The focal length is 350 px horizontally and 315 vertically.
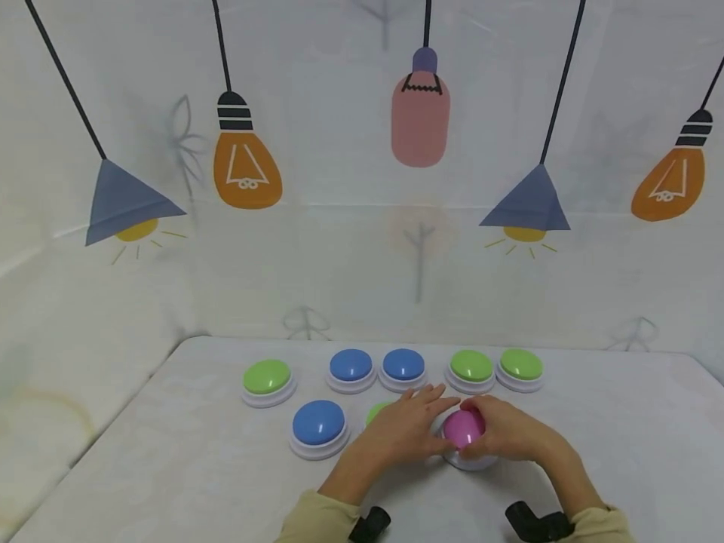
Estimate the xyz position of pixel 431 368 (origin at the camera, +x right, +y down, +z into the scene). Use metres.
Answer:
(0.123, 0.191, 0.597)

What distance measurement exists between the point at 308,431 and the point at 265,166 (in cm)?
41.9

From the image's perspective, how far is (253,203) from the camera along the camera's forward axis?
54.8 centimetres

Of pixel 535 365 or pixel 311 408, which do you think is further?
pixel 535 365

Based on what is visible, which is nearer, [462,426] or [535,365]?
[462,426]

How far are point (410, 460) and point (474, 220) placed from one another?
37.5 centimetres

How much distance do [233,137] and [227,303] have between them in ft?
1.087

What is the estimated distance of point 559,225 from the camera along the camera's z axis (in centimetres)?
50.6

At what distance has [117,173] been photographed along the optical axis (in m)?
0.532

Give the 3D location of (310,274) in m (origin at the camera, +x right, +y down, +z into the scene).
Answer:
(-0.088, 0.006, 0.617)

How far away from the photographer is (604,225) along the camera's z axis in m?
0.500

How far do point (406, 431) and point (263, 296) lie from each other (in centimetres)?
37.4

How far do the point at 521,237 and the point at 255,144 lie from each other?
0.422 m

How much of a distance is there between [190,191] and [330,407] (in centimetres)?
42.8

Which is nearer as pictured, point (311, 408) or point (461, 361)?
point (311, 408)

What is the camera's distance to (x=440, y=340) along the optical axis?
64.1cm

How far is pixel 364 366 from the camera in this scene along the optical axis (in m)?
0.601

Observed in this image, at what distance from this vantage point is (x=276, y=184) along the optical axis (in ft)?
1.717

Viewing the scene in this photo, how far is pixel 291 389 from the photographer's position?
58.3cm

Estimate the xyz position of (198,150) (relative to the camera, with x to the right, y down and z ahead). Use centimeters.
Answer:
(-23.1, -19.2, 52.4)

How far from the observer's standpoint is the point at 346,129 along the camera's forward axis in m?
0.472
